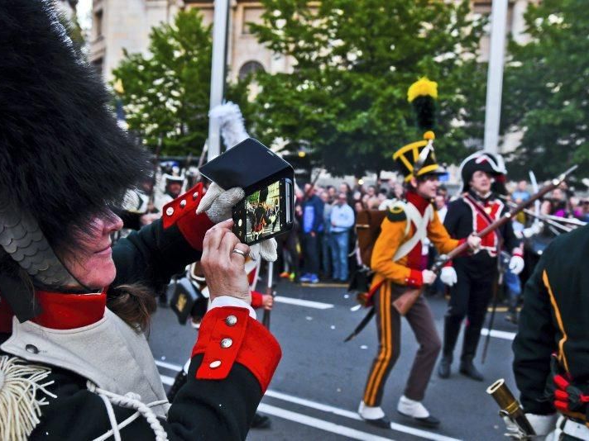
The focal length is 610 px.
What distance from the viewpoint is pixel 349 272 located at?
1138 centimetres

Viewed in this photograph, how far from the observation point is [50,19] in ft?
4.31

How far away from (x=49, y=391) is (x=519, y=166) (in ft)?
70.1

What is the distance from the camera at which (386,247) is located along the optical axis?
4.46 meters

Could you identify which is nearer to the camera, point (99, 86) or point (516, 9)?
point (99, 86)

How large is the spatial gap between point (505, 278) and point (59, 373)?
8.26m

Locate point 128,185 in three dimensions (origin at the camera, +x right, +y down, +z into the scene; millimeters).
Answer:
(-386, -82, 1417)

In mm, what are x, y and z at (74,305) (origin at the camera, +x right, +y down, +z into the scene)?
(-478, 185, 1328)

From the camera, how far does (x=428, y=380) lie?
4493 millimetres

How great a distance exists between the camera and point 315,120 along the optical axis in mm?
21417

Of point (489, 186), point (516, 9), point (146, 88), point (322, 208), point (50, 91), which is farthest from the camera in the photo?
point (516, 9)

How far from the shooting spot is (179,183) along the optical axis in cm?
1009

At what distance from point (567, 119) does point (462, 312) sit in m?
14.7

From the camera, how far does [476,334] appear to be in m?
5.71

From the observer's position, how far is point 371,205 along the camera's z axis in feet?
36.4

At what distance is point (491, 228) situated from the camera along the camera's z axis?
523 centimetres

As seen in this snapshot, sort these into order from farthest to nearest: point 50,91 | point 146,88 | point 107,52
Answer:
point 107,52 > point 146,88 > point 50,91

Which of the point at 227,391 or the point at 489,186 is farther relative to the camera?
the point at 489,186

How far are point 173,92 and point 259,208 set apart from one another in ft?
79.3

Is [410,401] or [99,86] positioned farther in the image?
[410,401]

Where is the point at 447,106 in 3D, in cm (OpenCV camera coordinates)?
(520, -390, 2067)

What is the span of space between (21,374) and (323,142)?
2031cm

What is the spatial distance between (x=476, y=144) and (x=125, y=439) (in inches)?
898
